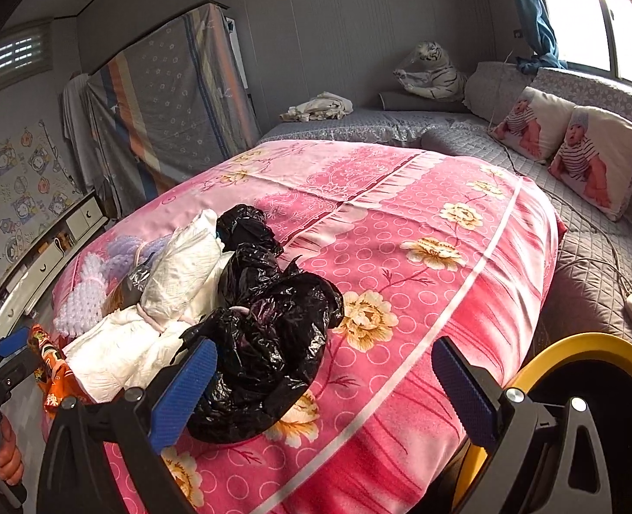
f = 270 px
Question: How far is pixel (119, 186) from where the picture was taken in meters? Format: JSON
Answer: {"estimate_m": 2.11}

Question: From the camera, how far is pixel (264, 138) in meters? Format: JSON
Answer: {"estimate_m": 1.44}

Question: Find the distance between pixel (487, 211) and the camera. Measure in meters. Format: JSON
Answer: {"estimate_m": 0.26}

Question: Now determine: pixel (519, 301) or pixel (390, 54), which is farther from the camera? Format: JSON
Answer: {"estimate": "pixel (390, 54)"}

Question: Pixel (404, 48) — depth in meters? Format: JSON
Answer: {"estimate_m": 1.63}

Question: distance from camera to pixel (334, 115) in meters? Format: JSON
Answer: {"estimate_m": 1.65}

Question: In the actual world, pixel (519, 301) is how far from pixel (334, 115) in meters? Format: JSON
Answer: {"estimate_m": 1.78}

